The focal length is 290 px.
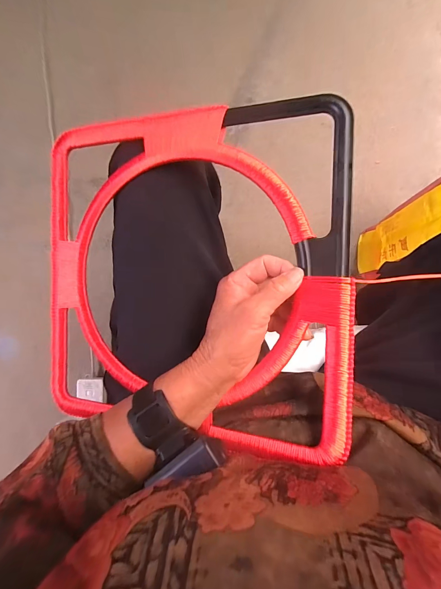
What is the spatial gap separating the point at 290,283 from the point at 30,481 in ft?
0.91

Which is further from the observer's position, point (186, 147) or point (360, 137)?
point (360, 137)

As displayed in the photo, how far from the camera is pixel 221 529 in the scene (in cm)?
16.6

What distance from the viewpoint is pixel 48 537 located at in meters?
0.22

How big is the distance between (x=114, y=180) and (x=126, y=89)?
88.0 cm

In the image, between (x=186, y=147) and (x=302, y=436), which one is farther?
(x=186, y=147)

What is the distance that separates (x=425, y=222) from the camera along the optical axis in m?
0.57

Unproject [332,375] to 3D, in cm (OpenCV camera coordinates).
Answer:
(9.8, 7.1, 25.4)

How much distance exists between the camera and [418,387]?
327 mm

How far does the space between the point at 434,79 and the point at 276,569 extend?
116.1 centimetres

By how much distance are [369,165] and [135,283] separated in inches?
32.66

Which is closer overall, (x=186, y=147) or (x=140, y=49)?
(x=186, y=147)

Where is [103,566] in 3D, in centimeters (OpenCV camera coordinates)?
(-6.5, 15.1, 16.1)

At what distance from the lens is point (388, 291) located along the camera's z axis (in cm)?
52.6

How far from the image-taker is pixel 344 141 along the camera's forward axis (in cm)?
25.5

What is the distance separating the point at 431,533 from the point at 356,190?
34.67 inches

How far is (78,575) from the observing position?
6.43 inches

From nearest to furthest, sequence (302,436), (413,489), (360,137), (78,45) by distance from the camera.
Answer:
(413,489), (302,436), (360,137), (78,45)

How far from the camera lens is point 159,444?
249mm

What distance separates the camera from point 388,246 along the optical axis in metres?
0.67

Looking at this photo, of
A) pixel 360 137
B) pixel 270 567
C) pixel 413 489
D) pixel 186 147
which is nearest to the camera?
pixel 270 567

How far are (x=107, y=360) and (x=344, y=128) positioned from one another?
0.34 m

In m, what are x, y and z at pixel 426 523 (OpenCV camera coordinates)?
(0.125, 0.139, 0.176)
